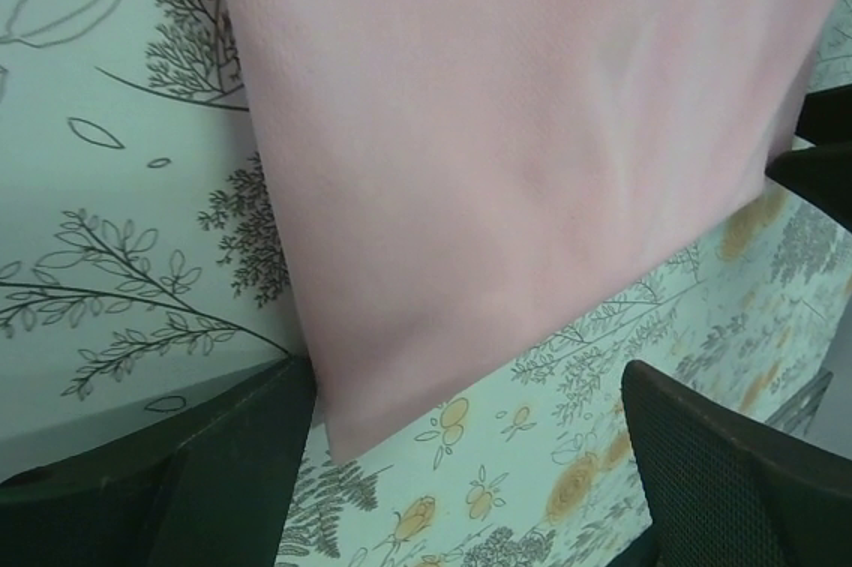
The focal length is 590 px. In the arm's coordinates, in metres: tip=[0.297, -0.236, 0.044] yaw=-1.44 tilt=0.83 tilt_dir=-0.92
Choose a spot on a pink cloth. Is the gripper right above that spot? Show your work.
Pink cloth: pixel (501, 120)
Spot straight below the gripper: (424, 346)
Error right in the image: about 0.029 m
Error up in the image: about 0.055 m
Image right, in the arm's axes = (cos(yaw), sin(yaw)) = (cos(-1.44), sin(-1.44)) = (0.130, -0.991)
Image up, in the arm's axes = (-sin(yaw), cos(yaw)) = (0.991, 0.130)
Move = error right * image right + error up * image up = 0.029 * (0.130, -0.991) + 0.055 * (0.991, 0.130) = (0.058, -0.022) m
Goal = tip + move = (0.297, -0.236) + (0.058, -0.022) = (0.355, -0.258) m
Distance to move = sqrt(0.058^2 + (-0.022)^2) = 0.062 m
Lined up (within 0.02 m)? 0.062 >= 0.02, so no
